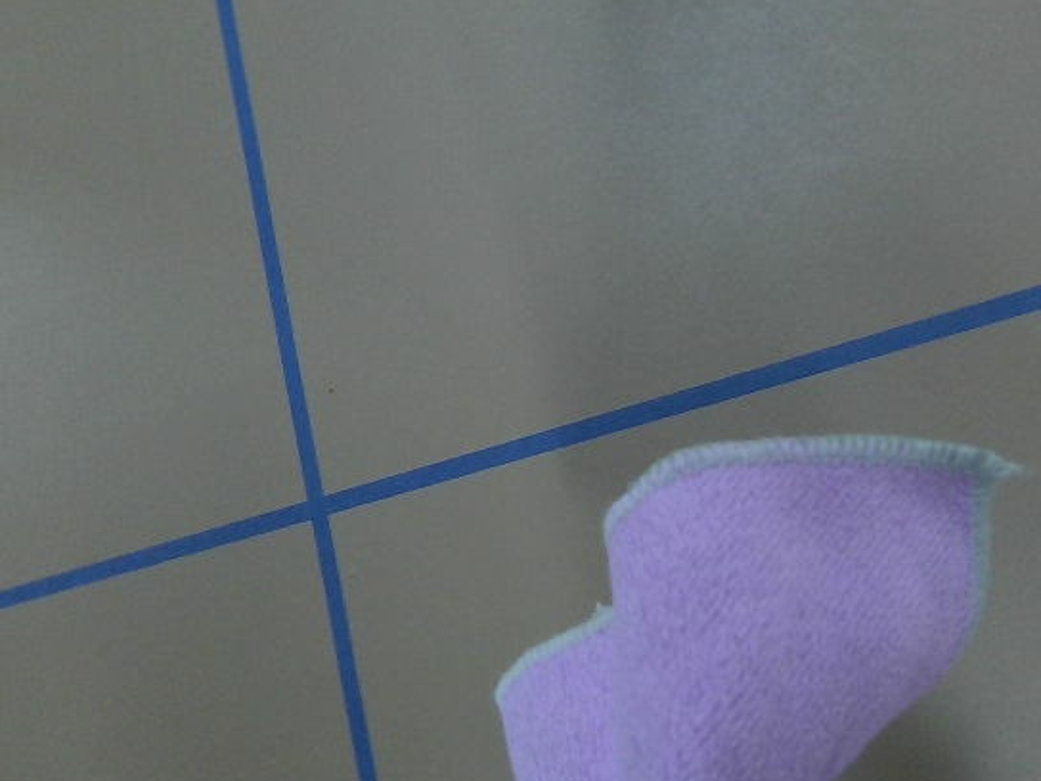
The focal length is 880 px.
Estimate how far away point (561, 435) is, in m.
0.424
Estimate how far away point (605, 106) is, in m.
0.429
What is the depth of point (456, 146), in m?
0.449
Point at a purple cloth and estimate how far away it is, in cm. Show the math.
Location: (797, 577)
Edge pixels: (611, 576), (877, 732)
Size in pixels = sqrt((877 - 611)^2 + (732 - 576)^2) = 308 px
Physical size ≈ 6.2 cm
Distance = focal length * physical size / size in pixels = 880 * 6.2 / 308 = 17.7 cm
